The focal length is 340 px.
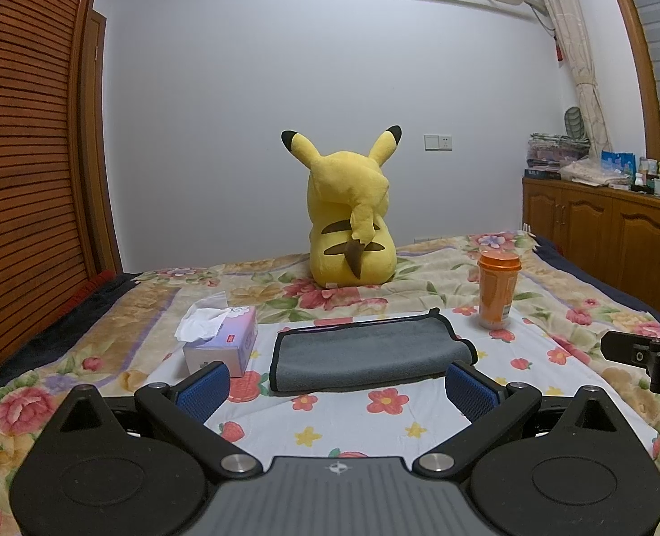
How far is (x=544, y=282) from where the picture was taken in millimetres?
775

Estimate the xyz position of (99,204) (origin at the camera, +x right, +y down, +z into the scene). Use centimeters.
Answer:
(-131.8, -38.4, 156.4)

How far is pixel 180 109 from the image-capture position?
5.252 ft

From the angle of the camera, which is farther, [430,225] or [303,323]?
[430,225]

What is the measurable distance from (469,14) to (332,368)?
2.23 m

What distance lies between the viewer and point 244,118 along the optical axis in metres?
1.66

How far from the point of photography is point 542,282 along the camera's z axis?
2.547 feet

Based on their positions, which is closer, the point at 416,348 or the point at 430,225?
the point at 416,348

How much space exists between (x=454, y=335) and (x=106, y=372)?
62.2 cm

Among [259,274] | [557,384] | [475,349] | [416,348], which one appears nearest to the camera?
[557,384]

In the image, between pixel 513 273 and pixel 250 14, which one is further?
pixel 250 14

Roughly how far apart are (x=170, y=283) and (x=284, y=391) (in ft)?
2.21

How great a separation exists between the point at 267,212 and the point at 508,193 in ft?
4.80

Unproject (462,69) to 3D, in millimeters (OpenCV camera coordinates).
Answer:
(770, -1198, 1631)

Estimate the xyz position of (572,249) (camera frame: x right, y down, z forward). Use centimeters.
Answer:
(127.8, -11.5, 143.0)

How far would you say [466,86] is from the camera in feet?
5.45

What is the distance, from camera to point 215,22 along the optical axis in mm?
1463

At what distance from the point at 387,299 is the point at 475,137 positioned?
149.4 centimetres

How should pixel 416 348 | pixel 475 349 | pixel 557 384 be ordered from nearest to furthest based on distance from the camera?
1. pixel 557 384
2. pixel 475 349
3. pixel 416 348

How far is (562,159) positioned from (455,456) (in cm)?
202.5

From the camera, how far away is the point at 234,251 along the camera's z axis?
185.3cm

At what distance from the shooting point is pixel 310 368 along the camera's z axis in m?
0.46

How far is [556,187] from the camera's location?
4.899ft
